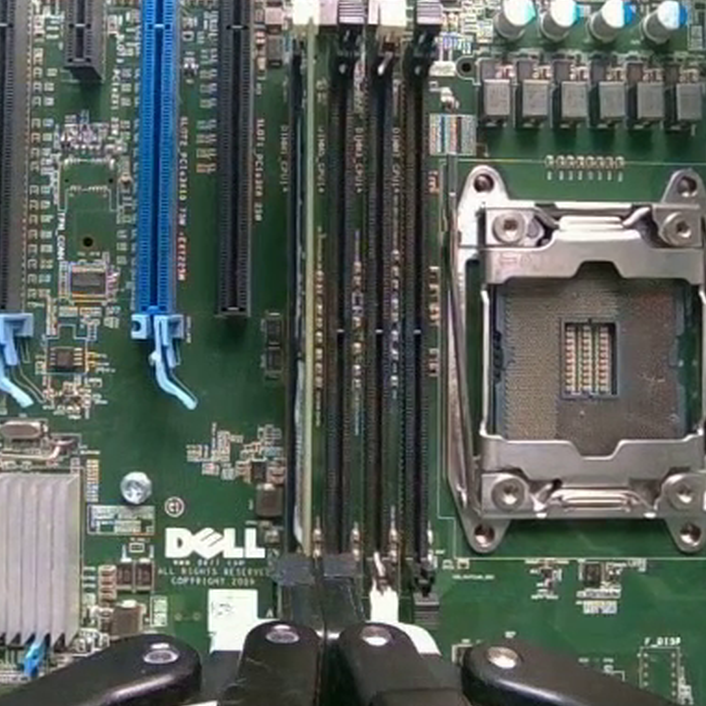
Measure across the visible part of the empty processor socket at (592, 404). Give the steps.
True span ~ 8.5 cm
Edge pixels: (591, 201), (593, 518)
Apparent span = sqrt((593 - 591)**2 + (518 - 201)**2) = 317 px
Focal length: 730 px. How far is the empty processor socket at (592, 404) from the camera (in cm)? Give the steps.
Distance from the camera = focal length * true span / apparent span = 730 * 8.5 / 317 = 19.6 cm
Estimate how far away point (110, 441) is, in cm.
19.7
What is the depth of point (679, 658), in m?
0.196
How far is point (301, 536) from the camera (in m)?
0.191
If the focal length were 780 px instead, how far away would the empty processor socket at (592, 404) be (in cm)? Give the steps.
Distance from the camera = focal length * true span / apparent span = 780 * 8.5 / 317 = 20.9 cm
